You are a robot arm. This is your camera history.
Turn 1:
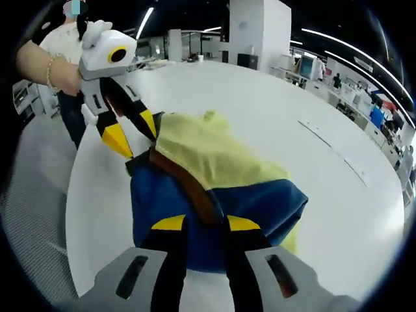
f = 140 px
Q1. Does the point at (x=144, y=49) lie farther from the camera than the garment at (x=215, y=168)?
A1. Yes

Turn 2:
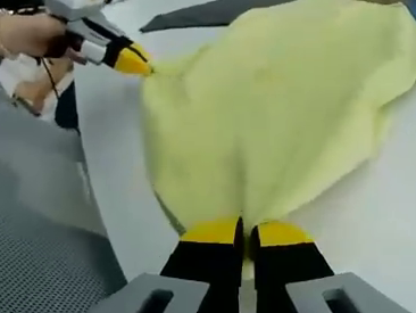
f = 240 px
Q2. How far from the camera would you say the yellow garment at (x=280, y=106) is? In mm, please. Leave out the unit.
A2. 188

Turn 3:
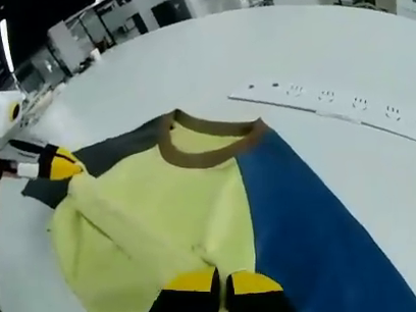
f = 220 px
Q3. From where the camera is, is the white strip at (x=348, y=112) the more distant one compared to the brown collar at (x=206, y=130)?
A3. No

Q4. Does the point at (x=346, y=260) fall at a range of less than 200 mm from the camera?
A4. Yes

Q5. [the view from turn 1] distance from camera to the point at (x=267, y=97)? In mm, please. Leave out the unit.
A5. 439

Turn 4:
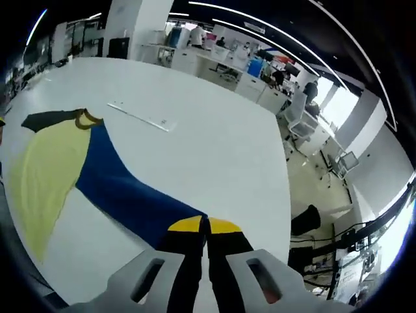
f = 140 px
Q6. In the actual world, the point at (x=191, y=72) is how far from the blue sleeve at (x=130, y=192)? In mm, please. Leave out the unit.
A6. 2284

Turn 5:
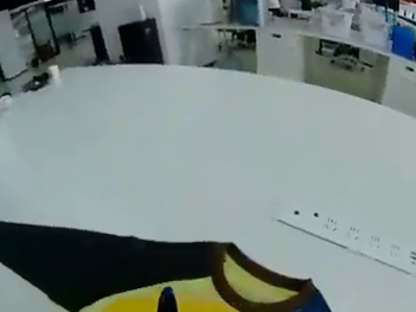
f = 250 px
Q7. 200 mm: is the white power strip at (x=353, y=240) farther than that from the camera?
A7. Yes

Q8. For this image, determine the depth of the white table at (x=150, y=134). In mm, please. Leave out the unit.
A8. 595

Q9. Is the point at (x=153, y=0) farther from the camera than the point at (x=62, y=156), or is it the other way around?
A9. point at (x=153, y=0)

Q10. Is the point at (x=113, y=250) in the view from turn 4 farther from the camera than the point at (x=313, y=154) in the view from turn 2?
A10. Yes

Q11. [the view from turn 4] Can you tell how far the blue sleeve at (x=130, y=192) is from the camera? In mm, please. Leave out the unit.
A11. 247

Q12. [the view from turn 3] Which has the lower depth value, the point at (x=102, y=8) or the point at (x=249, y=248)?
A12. point at (x=249, y=248)

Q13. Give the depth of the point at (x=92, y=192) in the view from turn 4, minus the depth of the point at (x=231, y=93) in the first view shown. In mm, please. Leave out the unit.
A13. -228

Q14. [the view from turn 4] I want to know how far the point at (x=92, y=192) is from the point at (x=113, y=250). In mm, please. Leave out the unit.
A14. 129

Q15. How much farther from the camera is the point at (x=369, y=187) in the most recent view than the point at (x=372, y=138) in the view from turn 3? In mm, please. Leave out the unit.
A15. 242

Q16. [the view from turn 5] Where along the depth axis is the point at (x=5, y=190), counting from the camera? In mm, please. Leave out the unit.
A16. 467

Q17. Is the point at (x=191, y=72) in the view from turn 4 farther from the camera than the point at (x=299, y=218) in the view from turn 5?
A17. Yes

